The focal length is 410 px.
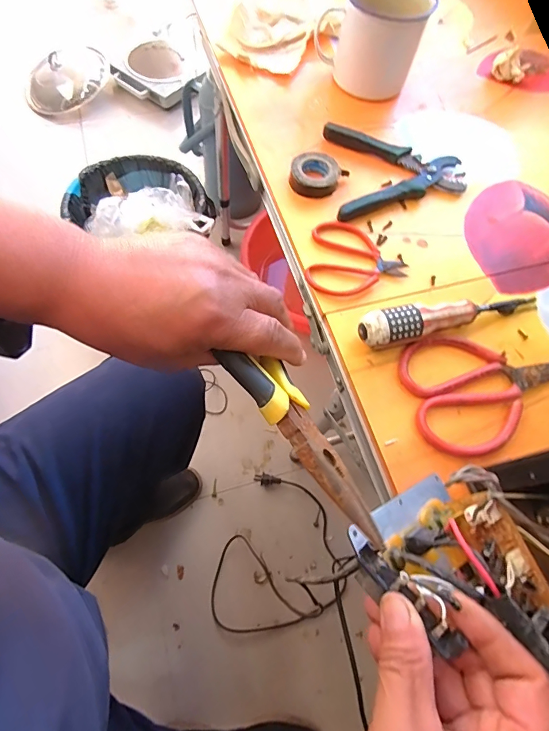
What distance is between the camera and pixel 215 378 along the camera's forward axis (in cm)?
92.5

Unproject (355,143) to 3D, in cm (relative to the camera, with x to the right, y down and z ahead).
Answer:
(9.6, -26.3, 48.1)

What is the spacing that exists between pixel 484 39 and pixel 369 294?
498mm

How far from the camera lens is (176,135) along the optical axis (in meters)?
1.275

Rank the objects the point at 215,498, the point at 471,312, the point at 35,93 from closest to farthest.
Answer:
the point at 471,312 < the point at 215,498 < the point at 35,93

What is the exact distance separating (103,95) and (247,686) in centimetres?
156.6

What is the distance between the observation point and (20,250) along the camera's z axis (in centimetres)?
20.0

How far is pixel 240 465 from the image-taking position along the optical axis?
2.830 feet

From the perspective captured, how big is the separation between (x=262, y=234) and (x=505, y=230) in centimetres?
60.6

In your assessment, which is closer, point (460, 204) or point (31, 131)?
point (460, 204)

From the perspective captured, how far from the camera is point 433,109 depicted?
0.528m

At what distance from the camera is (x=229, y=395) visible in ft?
3.008

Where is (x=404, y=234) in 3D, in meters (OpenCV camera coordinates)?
(0.139, -0.141, 0.440)

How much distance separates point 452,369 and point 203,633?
65.9cm

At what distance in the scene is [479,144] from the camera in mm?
509

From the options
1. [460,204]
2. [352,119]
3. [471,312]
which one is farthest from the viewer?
[352,119]

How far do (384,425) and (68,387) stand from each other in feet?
1.130

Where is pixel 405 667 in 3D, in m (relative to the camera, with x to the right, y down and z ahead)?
(0.059, 0.138, 0.192)

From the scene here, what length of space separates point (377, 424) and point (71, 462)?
0.978ft

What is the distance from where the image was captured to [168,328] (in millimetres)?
212

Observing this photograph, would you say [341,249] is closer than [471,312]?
No

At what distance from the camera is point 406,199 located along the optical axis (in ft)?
1.506

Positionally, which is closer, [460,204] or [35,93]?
[460,204]
